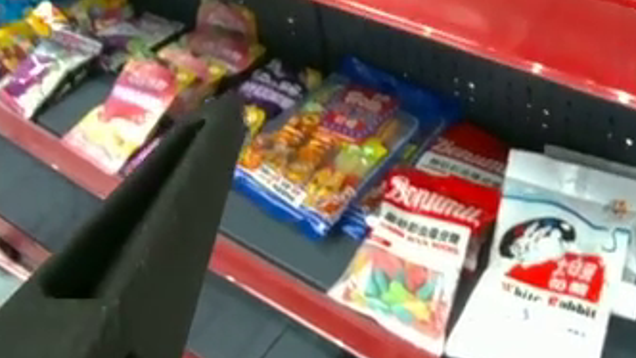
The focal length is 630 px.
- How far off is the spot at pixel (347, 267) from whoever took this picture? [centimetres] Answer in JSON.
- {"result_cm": 66.3}
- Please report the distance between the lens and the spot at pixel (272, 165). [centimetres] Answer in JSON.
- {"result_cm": 73.3}
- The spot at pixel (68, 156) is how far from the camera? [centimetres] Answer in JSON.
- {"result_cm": 86.6}
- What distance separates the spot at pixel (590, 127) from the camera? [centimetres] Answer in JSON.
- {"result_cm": 65.9}
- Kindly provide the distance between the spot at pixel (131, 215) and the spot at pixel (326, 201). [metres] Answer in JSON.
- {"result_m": 0.589}
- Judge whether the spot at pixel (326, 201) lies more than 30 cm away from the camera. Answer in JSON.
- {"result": true}
